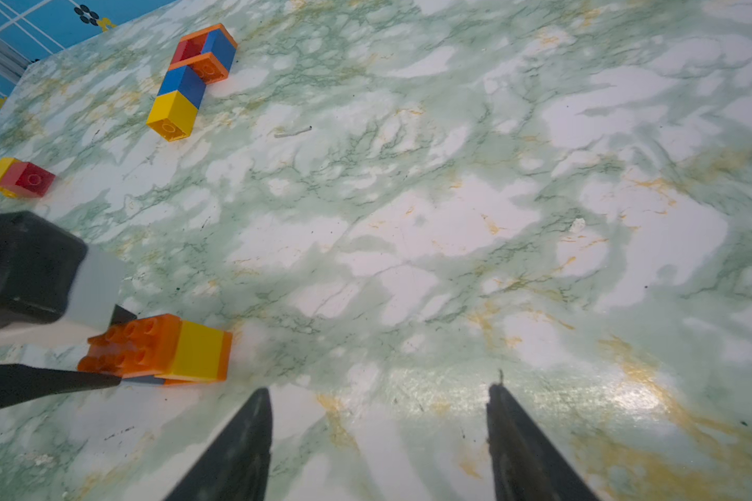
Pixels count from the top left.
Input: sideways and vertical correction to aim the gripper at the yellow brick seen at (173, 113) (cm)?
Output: Left 22.6 centimeters, then up 0.2 centimeters
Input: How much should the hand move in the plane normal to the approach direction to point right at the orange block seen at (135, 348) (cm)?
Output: Left 15.3 centimeters, then down 8.4 centimeters
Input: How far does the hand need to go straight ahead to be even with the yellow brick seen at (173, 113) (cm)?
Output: Approx. 32.9 centimeters
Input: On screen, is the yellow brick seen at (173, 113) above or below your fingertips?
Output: Above
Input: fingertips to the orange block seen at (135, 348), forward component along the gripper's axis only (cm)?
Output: Approx. 9.6 centimeters
